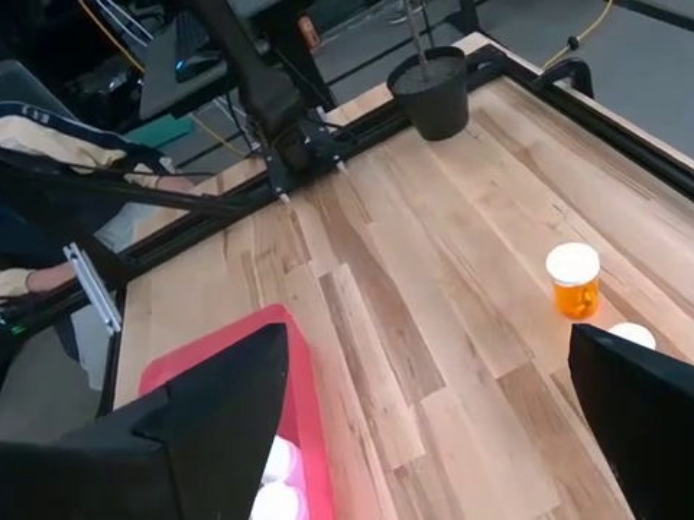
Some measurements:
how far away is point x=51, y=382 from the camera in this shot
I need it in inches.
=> ~90.7in.
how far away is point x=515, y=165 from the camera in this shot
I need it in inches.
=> ~24.0in.
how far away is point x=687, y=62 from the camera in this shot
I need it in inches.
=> ~70.6in.
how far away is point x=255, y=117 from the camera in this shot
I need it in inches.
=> ~26.9in.
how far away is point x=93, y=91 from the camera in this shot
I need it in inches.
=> ~132.6in.
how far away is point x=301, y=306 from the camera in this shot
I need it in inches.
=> ~24.1in.
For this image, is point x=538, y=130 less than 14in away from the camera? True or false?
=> False.
